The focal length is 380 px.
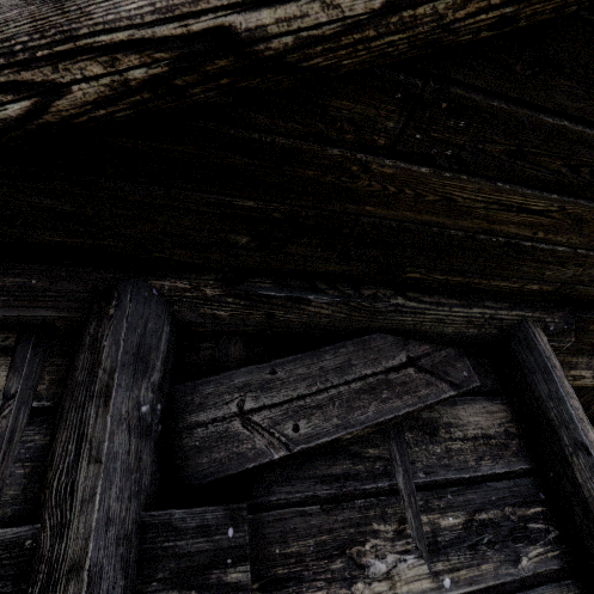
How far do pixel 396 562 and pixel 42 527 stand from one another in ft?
4.28

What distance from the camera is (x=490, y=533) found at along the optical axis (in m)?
1.79

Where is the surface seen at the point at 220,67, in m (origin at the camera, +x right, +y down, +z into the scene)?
(-0.19, -0.57, 0.93)

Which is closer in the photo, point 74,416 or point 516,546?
point 74,416

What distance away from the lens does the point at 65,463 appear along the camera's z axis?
140 centimetres

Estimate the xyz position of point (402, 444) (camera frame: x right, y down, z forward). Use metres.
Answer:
(0.52, 0.71, 1.88)

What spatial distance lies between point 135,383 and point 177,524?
0.52 m

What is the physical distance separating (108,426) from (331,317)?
1062 millimetres

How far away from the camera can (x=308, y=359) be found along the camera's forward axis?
1824 millimetres

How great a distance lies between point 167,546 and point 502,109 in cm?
186

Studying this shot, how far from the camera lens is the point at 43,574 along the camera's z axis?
126 centimetres

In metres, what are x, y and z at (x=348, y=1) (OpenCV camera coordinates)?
(0.12, -0.67, 0.82)

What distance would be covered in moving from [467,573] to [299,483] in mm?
829

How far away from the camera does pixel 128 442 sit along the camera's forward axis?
4.80ft

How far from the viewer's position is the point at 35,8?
3.01 feet

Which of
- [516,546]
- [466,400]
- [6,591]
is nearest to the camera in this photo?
[6,591]

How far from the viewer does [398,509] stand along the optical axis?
5.72ft

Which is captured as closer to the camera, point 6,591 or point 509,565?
point 6,591

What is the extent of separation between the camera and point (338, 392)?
1758 millimetres

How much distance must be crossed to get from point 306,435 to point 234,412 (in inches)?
12.5

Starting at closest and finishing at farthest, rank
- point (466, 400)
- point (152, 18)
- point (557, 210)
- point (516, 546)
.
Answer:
point (152, 18) → point (557, 210) → point (516, 546) → point (466, 400)

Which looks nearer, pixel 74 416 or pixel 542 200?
pixel 74 416

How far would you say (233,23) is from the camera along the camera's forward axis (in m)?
0.86
